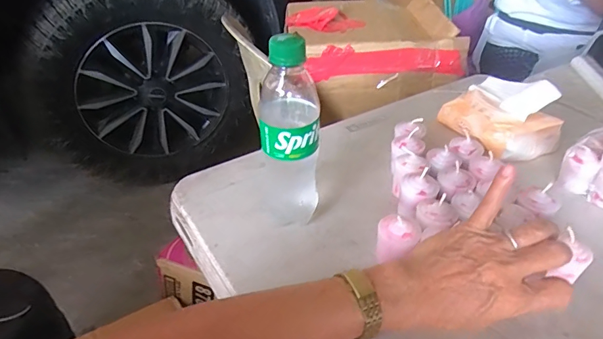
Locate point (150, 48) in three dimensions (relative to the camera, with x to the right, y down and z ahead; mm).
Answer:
(-494, -395, 1364)

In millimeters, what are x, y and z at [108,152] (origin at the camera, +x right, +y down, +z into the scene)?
(-713, -64, 1539)

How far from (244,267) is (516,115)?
388 mm

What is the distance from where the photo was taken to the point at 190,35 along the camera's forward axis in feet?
4.56

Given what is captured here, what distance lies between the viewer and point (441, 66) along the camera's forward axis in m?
0.81

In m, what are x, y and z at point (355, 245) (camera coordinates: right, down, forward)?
(0.054, 0.076, 0.418)

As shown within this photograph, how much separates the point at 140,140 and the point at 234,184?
4.004 feet

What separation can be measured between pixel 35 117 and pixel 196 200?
1.20m

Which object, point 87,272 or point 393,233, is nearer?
point 393,233

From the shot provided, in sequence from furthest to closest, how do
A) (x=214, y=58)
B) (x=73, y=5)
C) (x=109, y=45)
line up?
(x=214, y=58) → (x=109, y=45) → (x=73, y=5)

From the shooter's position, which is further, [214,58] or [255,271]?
[214,58]

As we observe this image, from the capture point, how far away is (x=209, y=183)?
0.49m

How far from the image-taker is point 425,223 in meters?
0.39

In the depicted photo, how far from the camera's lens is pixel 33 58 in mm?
1237

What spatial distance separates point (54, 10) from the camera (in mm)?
1187

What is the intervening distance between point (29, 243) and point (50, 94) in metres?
0.57

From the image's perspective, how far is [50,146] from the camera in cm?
146.8

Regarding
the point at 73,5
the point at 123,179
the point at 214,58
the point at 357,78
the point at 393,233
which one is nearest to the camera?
the point at 393,233

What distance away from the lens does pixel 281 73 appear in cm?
34.4

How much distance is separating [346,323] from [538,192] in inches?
9.71

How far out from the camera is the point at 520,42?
1236 millimetres

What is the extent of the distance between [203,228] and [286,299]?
174 millimetres

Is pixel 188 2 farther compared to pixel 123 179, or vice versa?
pixel 123 179
